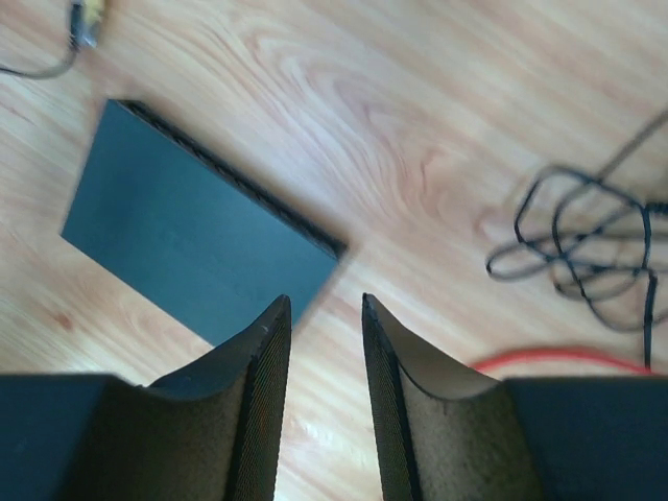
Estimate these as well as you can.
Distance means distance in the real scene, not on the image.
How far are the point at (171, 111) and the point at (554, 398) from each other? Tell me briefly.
Looks like 25.4 cm.
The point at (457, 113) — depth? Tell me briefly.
Around 20.2 cm.
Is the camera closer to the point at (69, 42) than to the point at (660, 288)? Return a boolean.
false
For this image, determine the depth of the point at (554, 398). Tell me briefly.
Looks like 3.3 cm.
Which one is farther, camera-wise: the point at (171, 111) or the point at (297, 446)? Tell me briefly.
Probably the point at (297, 446).
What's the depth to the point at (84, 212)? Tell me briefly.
Depth: 24.9 cm.
